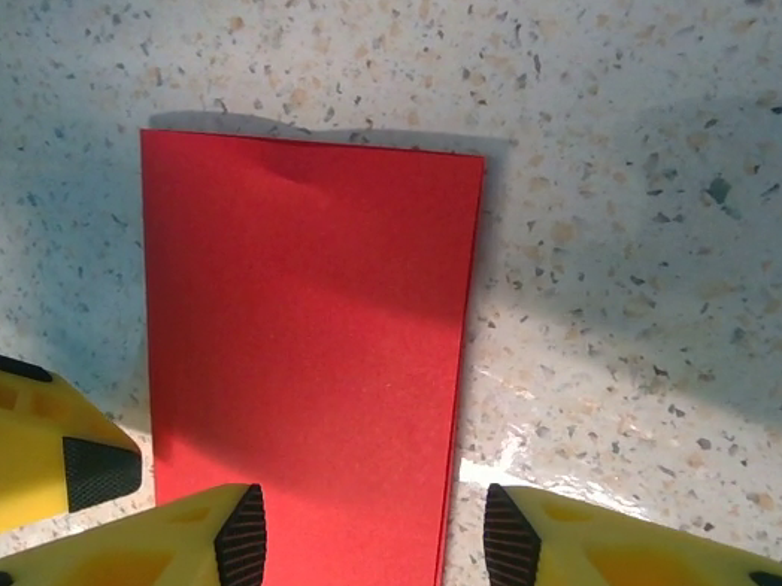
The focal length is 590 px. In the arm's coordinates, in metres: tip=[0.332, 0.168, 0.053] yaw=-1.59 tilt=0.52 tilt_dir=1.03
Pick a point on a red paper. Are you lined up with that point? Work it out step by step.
Red paper: pixel (309, 263)
Going straight down, the gripper lands at: (461, 415)
Gap right in the image: about -0.039 m
Gap up in the image: about 0.032 m
Image right, in the arm's axes = (cos(yaw), sin(yaw)) = (cos(-1.59), sin(-1.59)) = (-0.019, -1.000)
Image up, in the arm's axes = (-sin(yaw), cos(yaw)) = (1.000, -0.019)
Move = gap right * image right + gap up * image up = -0.039 * (-0.019, -1.000) + 0.032 * (1.000, -0.019) = (0.033, 0.038) m
Goal = tip + move = (0.332, 0.168) + (0.033, 0.038) = (0.365, 0.206) m
Length of the move = sqrt(0.033^2 + 0.038^2) = 0.050 m
Lined up (within 0.02 m)? 0.050 >= 0.02, so no
